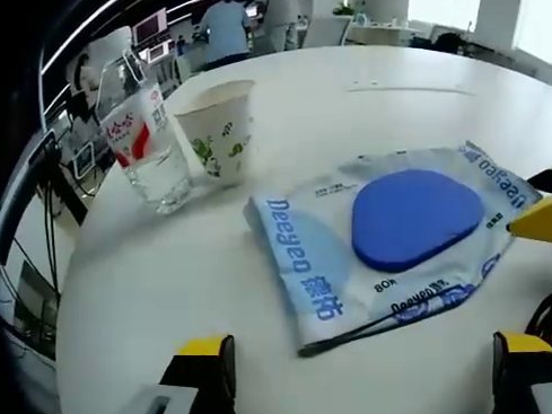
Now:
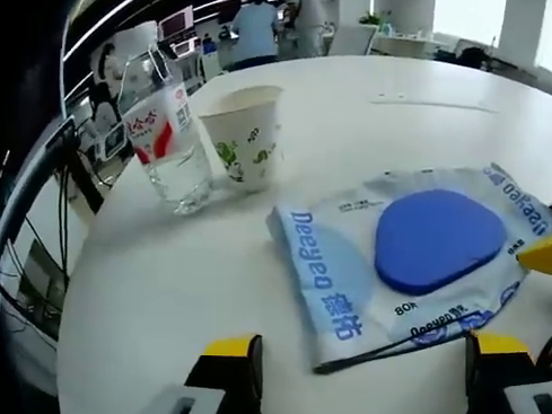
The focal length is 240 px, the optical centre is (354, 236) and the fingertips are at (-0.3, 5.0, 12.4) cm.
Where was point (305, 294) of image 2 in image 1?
[284, 278]
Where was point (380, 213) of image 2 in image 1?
[355, 196]
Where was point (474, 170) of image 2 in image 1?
[451, 150]
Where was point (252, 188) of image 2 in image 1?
[229, 183]
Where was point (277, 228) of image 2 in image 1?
[254, 218]
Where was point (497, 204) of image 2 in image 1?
[473, 180]
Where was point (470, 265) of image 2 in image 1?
[448, 240]
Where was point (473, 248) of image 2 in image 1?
[451, 224]
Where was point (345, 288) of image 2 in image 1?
[324, 270]
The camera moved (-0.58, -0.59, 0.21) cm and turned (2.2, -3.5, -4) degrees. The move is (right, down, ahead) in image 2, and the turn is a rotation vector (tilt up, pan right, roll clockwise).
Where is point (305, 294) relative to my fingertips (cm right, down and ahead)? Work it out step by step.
In image 1: (284, 278)
Lens distortion: small
Corrected for the turn = (284, 278) rotated by (-2.2, 3.5, 4) degrees = (296, 282)
Shift in y = 282 - 294 = -12 px
Pixels from centre = 282 - 236 = 46 px
Depth = (focal length * move down - pixels from centre * move ahead) / shift = (240 * (-0.59) - 46 * 0.21) / (-12) = (-141.6 - 9.66) / (-12) = -151.26 / (-12) = 12.6 cm
Right of the camera ≈ -2.7 cm
Down from the camera ≈ 3.2 cm
From the fingertips = (right, down, depth) - fingertips = (-2.7, 3.2, 12.6) - (-0.3, 5.0, 12.4) = (-2.4, -1.8, 0.2) cm
Is that point where the fingertips would close? no
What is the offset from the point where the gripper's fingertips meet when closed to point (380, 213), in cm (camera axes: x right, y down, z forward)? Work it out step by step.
In image 1: (355, 196)
Lens distortion: small
Corrected for the turn = (355, 196) rotated by (-2.2, 3.5, 4) degrees = (372, 206)
Shift in x = 372 - 380 = -8 px, too small to triangulate
Estimated depth ≈ 17.3 cm
Right of the camera = (x - centre x) * depth / focal length = (380 - 354) * 17.3 / 240 = 1.9 cm
Down from the camera = (y - centre y) * depth / focal length = (213 - 236) * 17.3 / 240 = -1.7 cm
From the fingertips = (right, down, depth) - fingertips = (1.9, -1.7, 17.3) - (-0.3, 5.0, 12.4) = (2.2, -6.7, 4.9) cm
Is that point where the fingertips would close? no
